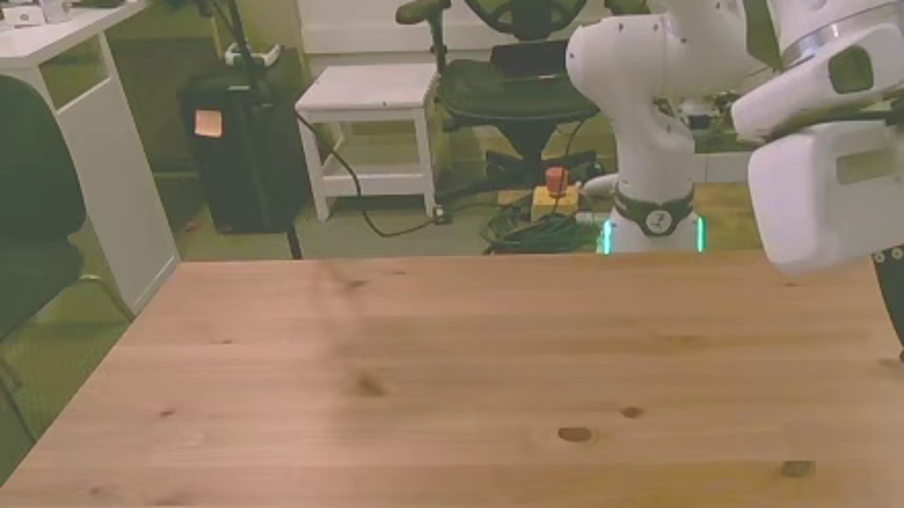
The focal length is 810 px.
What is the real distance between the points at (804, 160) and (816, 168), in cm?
0.8
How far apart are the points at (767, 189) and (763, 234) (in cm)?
2.4
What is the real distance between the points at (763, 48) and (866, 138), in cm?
13.2
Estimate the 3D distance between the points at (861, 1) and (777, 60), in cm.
11.6
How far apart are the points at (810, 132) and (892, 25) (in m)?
0.081
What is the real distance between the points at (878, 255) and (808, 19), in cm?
13.8
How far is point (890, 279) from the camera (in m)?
0.465
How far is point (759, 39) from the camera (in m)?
0.527
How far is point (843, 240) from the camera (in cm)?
41.8
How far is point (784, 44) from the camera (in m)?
0.471
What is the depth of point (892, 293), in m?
0.468
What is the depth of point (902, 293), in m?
0.462
